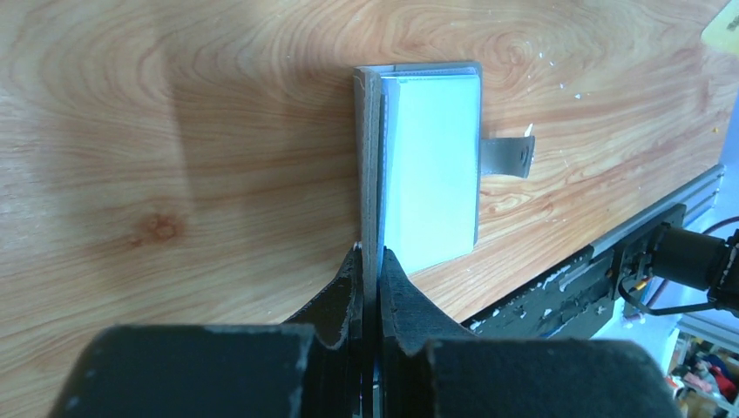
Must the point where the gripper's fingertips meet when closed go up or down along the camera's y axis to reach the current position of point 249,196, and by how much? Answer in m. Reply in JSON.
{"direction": "up", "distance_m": 0.024}

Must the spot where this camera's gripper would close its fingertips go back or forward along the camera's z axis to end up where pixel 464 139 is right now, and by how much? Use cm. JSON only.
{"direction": "forward", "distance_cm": 4.2}

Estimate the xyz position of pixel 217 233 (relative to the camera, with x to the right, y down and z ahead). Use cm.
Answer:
(-5.8, 0.8, 13.8)

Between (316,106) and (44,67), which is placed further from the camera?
(316,106)

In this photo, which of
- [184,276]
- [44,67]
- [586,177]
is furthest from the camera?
[586,177]

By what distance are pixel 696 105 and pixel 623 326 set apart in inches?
11.20

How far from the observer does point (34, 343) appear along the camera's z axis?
0.11 meters

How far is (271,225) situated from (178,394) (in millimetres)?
122

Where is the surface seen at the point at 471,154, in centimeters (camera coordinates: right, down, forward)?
(5.0, -3.1, 19.8)

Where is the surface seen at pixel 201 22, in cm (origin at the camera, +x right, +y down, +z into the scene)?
(-5.5, -6.0, 11.7)

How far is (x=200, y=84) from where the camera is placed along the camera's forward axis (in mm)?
122

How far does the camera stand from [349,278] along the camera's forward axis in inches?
4.31

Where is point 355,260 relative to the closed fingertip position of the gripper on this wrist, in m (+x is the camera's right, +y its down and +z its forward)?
(-0.005, -0.001, -0.022)

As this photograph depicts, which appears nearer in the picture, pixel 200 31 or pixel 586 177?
pixel 200 31

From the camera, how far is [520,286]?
29.6cm

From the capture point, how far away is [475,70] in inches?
7.40

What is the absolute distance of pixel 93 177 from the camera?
4.37 inches

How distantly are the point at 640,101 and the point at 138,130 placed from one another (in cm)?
39.3

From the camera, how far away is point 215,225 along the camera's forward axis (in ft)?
0.45

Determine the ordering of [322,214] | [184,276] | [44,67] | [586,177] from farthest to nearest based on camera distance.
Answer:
[586,177] > [322,214] > [184,276] > [44,67]

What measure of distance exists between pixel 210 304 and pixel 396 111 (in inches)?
4.30

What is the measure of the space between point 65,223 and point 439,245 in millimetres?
158

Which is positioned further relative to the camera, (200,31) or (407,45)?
(407,45)

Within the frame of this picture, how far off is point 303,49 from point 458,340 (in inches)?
5.21

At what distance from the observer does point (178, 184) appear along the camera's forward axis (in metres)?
0.13

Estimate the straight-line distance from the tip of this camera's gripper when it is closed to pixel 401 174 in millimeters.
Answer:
46

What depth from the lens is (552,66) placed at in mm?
240
